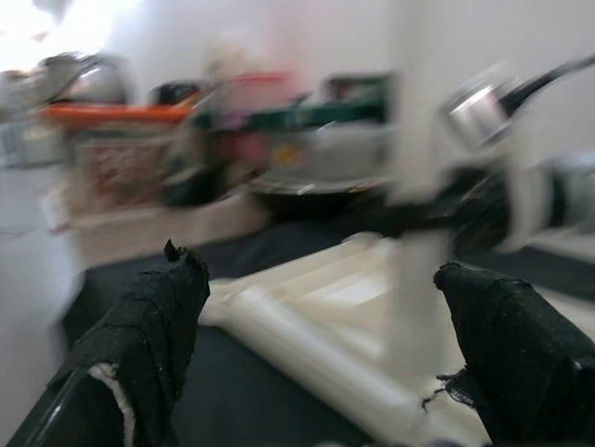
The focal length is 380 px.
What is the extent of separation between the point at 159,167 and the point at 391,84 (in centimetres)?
63.3

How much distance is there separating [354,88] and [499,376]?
1.052 meters

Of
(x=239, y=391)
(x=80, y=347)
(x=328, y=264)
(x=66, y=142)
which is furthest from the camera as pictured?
(x=66, y=142)

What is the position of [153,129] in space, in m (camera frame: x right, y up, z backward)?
(-0.381, 0.245, -0.977)

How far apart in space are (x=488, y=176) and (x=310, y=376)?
261 millimetres

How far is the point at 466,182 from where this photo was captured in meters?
0.250

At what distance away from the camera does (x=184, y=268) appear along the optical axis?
0.299 ft

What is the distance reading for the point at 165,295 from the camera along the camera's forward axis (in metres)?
0.079

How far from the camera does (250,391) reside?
1.273 ft

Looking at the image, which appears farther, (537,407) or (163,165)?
(163,165)

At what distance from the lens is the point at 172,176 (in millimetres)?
1013

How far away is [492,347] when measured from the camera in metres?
0.080

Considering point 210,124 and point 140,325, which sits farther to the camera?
point 210,124

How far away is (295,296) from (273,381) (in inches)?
5.71

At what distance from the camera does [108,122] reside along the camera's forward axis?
919mm

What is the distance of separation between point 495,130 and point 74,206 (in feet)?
3.173

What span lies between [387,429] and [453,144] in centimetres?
24.0

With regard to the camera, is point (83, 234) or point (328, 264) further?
point (83, 234)

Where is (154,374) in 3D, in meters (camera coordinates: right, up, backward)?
(-0.027, -0.028, -0.070)

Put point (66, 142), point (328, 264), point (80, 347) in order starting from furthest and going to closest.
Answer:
point (66, 142)
point (328, 264)
point (80, 347)

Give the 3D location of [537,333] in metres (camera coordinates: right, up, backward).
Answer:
(0.042, -0.019, -0.067)

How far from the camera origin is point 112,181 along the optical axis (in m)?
0.949

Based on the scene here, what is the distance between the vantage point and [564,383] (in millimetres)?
61
